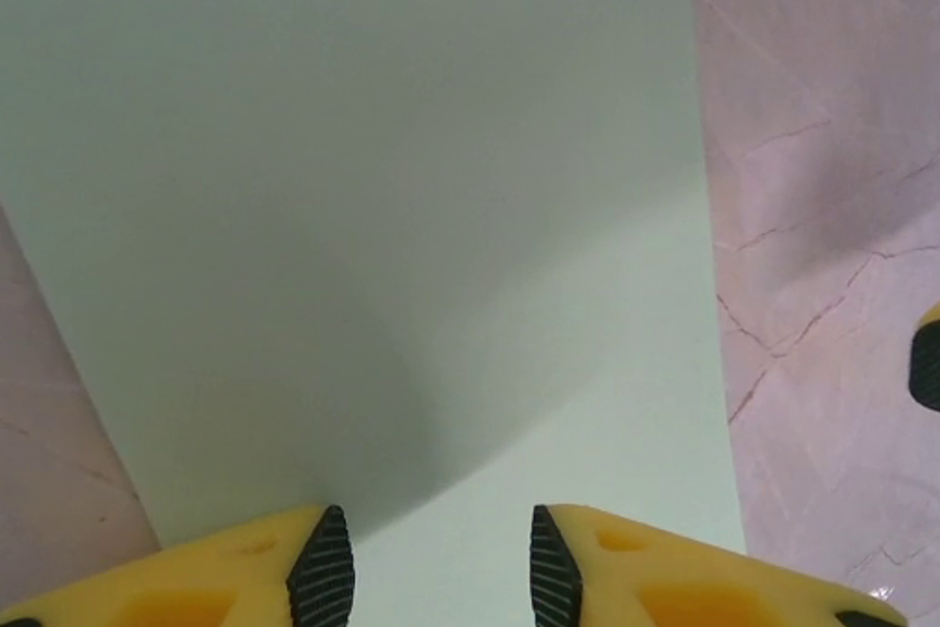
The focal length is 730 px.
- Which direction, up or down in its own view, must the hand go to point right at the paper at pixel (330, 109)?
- Should be up.
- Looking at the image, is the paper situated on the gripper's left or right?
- Left!
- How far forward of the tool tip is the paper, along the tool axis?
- Approximately 12 mm.
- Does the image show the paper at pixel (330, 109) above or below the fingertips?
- The paper at pixel (330, 109) appears above the fingertips in the image.
